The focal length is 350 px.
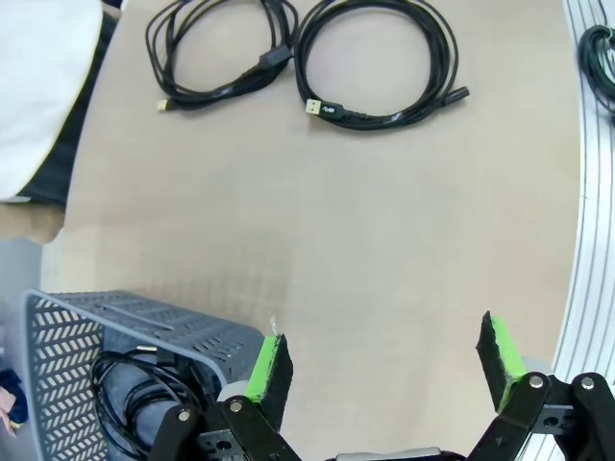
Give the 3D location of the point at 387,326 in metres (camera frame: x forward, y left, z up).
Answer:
(0.311, -0.074, -0.084)

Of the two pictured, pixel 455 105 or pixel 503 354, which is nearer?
pixel 503 354

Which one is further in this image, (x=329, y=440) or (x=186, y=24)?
(x=186, y=24)

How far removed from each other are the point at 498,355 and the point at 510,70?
0.33 meters

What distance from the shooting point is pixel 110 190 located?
1.208 feet

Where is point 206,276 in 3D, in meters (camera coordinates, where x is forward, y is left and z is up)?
(0.343, 0.104, -0.041)

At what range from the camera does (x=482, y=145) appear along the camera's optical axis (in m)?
0.30

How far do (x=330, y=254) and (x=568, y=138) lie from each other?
0.932ft

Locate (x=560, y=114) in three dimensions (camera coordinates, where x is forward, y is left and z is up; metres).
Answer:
(0.287, -0.270, 0.130)

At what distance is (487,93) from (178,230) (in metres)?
0.35

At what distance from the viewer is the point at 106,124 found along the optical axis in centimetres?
37.5

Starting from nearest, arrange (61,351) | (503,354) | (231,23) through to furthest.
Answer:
(503,354), (61,351), (231,23)

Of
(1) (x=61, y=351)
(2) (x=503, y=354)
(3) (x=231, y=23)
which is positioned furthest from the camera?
(3) (x=231, y=23)

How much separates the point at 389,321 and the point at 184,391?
0.712ft

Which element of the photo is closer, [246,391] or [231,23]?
[246,391]

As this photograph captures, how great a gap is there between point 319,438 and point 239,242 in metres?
0.22

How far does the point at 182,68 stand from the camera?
14.13 inches

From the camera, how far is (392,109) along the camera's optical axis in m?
0.32

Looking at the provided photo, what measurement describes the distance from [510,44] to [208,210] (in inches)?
14.90

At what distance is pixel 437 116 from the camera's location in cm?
31.0

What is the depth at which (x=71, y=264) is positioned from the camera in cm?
37.6

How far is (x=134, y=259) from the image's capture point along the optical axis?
359mm

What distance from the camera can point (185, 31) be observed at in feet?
1.18
